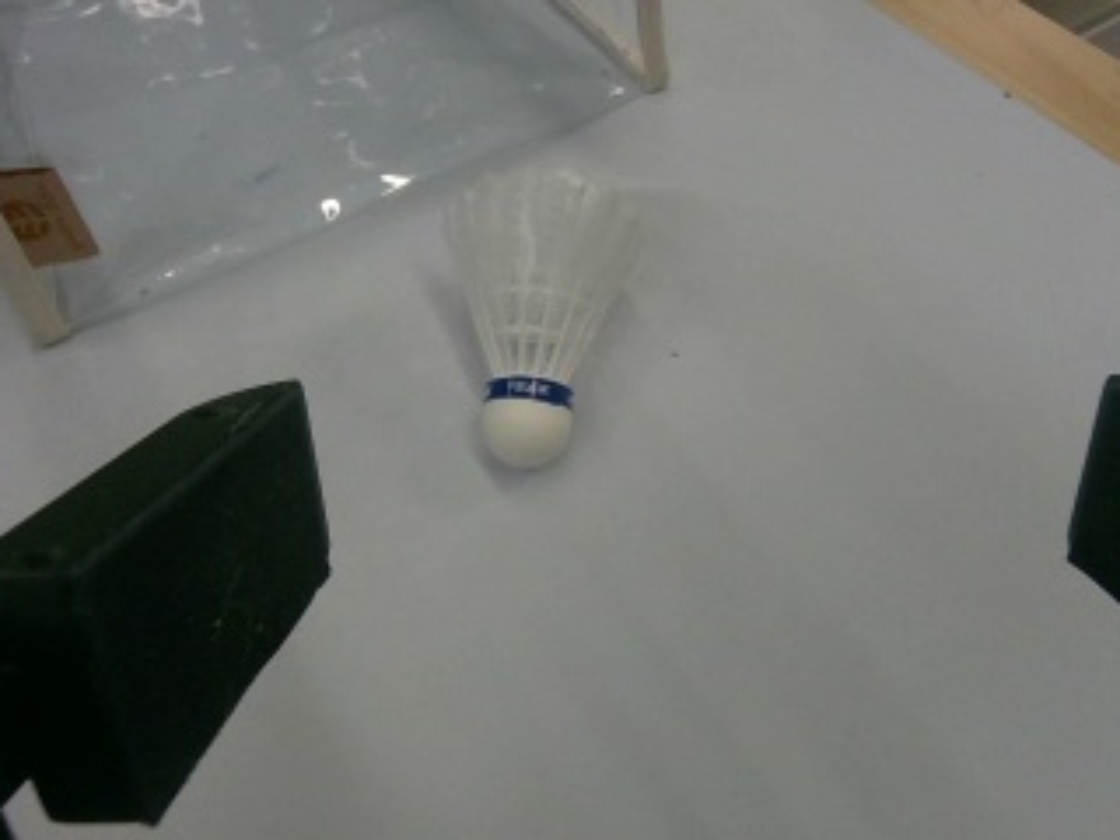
How far is the small brown tag from me, looking through this camera?
Answer:
21 centimeters
The small brown tag width?
Answer:
2 centimeters
Could you tell me how long the small brown tag is in the real world?
Answer:
3 centimeters
